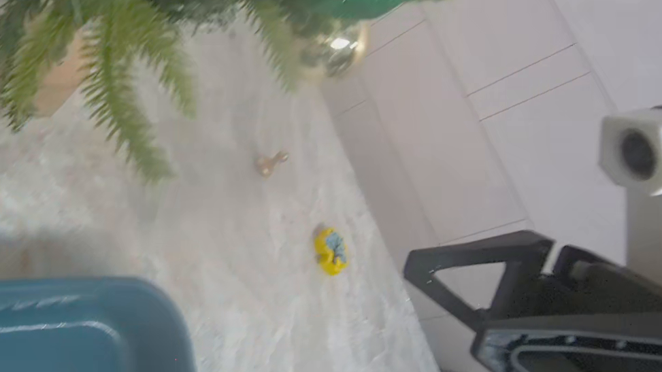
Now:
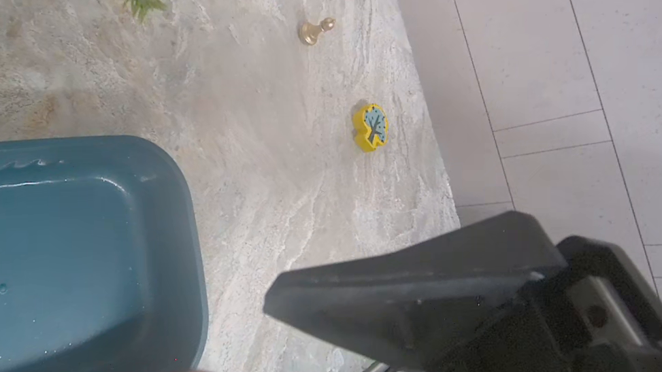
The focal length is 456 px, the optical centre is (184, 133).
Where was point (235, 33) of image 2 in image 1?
[198, 170]
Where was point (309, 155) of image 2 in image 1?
[279, 286]
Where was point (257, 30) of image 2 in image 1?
[219, 165]
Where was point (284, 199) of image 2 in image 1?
[261, 336]
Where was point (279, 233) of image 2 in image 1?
out of view
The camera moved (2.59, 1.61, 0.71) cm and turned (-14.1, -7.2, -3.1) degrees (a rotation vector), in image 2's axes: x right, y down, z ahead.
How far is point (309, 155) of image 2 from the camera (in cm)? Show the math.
Same point in image 1: (279, 286)
Lens distortion: small, but non-square pixels can throw off triangulation
Depth ≈ 50.0 cm
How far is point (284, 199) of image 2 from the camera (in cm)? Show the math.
Same point in image 1: (261, 336)
Lens distortion: small, but non-square pixels can throw off triangulation
Depth ≈ 46.7 cm
